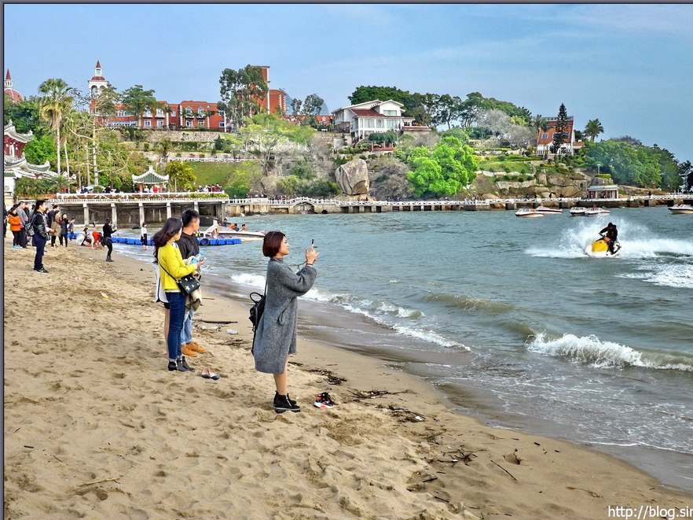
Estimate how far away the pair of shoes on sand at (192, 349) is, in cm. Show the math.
Edges: (181, 350), (205, 350)
Physical size ≈ 33.1 cm
Apparent size = 205 - 181 = 24 px
Focal length ≈ 630 px
Depth = focal length · physical size / apparent size = 630 · 33.1 / 24 = 868.9 cm
